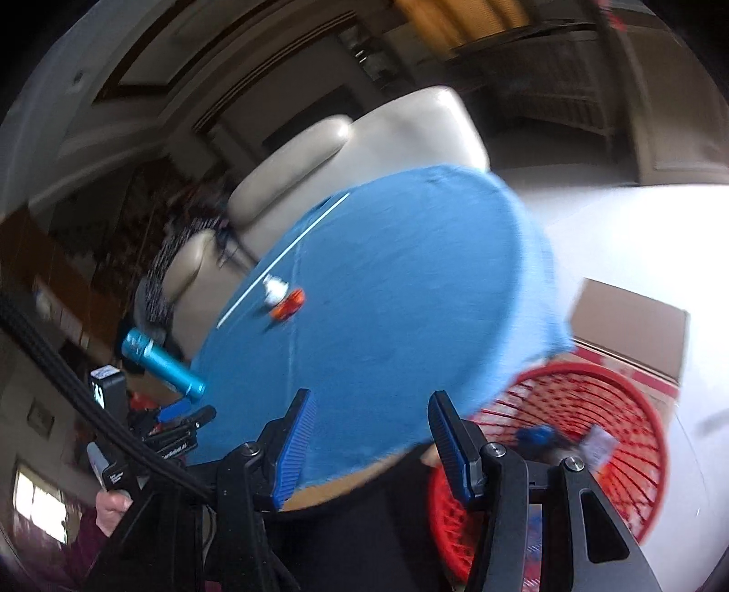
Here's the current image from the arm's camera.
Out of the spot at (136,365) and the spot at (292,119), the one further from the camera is the spot at (292,119).
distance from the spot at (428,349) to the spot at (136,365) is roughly 167.9 cm
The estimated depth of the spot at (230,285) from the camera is 103.1 cm.
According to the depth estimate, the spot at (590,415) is 23.4 cm from the camera.
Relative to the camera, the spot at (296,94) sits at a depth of 323.3 cm.
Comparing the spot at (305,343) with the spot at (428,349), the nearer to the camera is the spot at (428,349).
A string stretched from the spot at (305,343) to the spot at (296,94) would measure 470.2 cm.
